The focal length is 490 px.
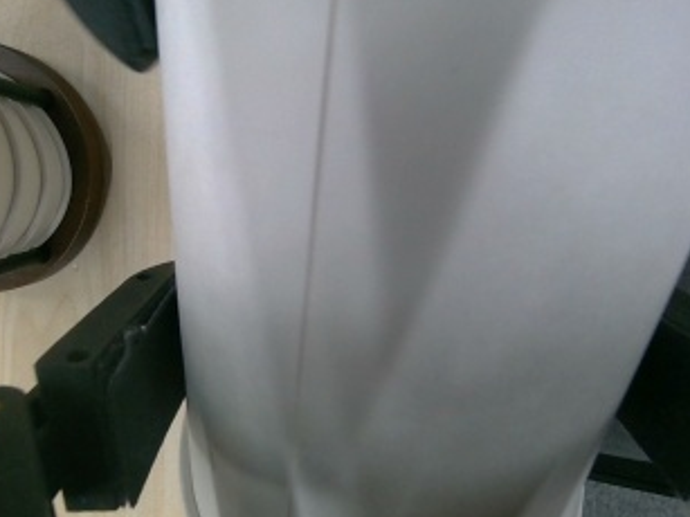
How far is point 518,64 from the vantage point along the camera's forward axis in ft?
0.126

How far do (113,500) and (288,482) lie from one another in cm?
2.3

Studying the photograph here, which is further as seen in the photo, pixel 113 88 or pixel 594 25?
pixel 113 88

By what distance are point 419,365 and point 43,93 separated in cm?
20.7

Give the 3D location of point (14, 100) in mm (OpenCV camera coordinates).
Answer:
(-125, -60, 181)

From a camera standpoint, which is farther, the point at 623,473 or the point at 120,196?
the point at 623,473

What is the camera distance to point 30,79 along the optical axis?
19.5cm

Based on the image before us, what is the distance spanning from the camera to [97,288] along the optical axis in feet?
0.728

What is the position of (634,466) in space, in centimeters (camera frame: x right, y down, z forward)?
(21.2, 15.2, 35.8)

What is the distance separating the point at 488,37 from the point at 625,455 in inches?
15.23

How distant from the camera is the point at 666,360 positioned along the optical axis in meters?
0.066

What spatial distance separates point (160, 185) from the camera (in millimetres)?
214

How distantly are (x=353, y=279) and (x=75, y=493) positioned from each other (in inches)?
1.88

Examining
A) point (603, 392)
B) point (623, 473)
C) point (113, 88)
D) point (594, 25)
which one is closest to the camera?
point (594, 25)

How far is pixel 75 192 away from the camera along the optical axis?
8.00 inches

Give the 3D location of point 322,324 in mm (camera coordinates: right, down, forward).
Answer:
(-2, 7, 51)

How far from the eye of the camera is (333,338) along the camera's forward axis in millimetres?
51

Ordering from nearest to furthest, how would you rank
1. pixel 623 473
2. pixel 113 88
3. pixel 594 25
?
pixel 594 25 < pixel 113 88 < pixel 623 473

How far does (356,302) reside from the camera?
4.9 cm

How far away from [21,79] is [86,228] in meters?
0.064

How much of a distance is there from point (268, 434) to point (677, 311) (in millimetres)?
59

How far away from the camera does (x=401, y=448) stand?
58 mm

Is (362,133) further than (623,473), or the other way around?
(623,473)
